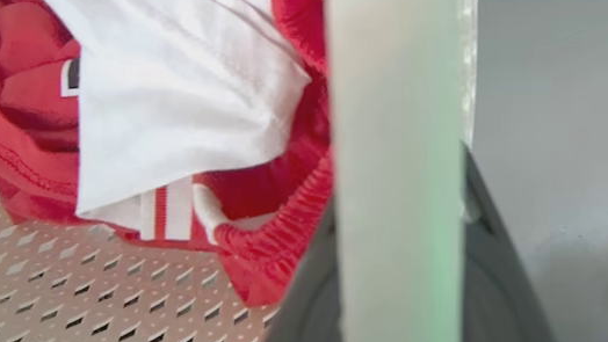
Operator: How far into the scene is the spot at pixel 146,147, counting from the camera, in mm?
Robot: 196
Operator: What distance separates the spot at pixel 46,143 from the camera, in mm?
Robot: 223
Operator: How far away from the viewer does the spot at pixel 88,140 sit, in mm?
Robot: 204
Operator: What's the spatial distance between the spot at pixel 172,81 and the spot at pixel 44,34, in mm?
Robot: 72
